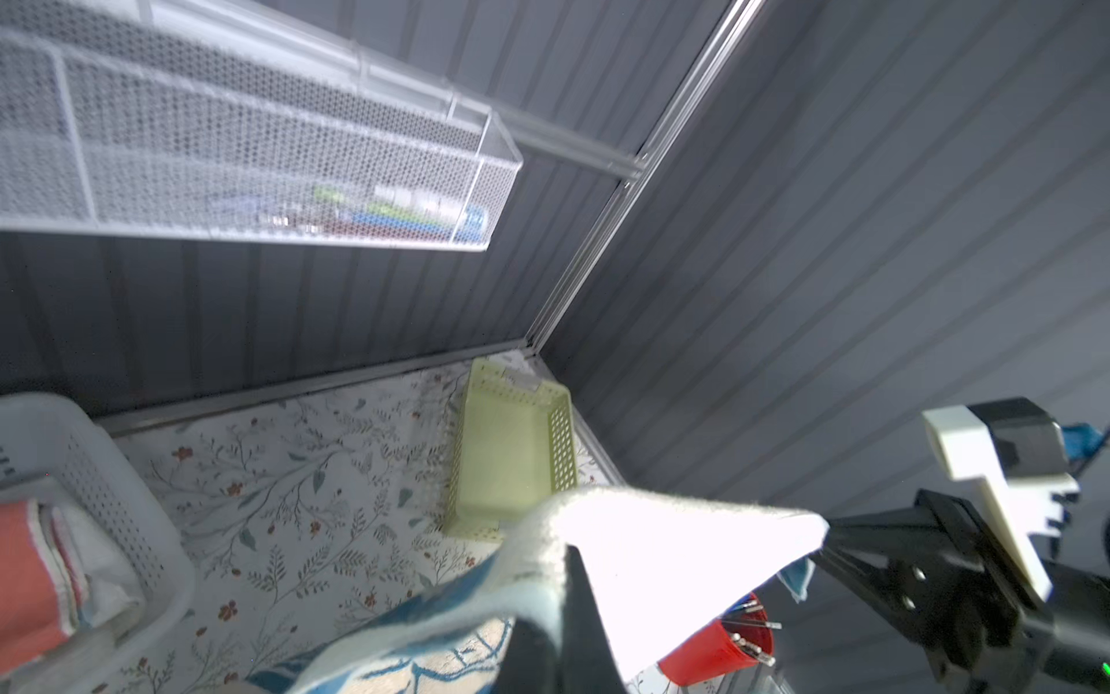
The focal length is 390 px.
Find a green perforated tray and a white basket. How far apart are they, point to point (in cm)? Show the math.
Green perforated tray: at (514, 439), depth ≈ 75.3 cm
White basket: at (159, 136), depth ≈ 24.4 cm
Gap across the image ≈ 33.8 cm
Depth gap = 75.3 - 24.4 = 50.9 cm
Total distance = sqrt(gap across the image^2 + depth gap^2) = sqrt(33.8^2 + 50.9^2) = 61.1 cm
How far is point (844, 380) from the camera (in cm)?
58.7
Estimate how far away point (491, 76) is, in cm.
46.6
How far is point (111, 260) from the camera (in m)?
0.38
